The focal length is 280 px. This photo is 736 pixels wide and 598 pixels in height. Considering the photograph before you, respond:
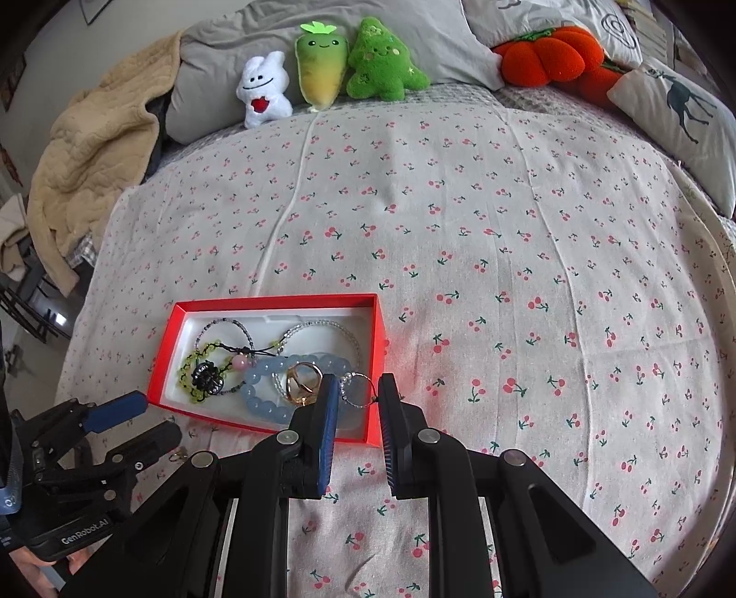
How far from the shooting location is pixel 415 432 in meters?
0.08

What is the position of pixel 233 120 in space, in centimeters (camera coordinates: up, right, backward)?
(51.1, -34.0, -57.4)

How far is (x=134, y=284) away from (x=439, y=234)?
450 mm

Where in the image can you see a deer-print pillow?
[681,106]

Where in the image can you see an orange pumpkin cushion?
(548, 55)

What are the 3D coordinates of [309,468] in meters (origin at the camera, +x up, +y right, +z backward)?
(-0.042, -0.014, -0.066)

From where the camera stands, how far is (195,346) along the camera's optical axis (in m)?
0.21

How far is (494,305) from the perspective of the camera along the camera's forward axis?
21.6cm

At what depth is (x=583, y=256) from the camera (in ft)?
0.70

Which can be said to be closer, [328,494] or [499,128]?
[328,494]

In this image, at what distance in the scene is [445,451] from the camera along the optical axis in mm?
67

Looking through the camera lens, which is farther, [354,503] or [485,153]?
[485,153]

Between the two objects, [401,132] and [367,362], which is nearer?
[367,362]

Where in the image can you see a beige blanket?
(92, 152)

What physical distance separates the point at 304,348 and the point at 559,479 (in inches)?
8.24

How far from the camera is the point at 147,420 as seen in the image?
218 mm

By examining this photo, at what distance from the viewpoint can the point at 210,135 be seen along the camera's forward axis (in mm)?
620

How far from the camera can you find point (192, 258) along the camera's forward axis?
0.33 m

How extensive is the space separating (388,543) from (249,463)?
0.485 ft

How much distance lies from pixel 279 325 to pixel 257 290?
0.279 feet
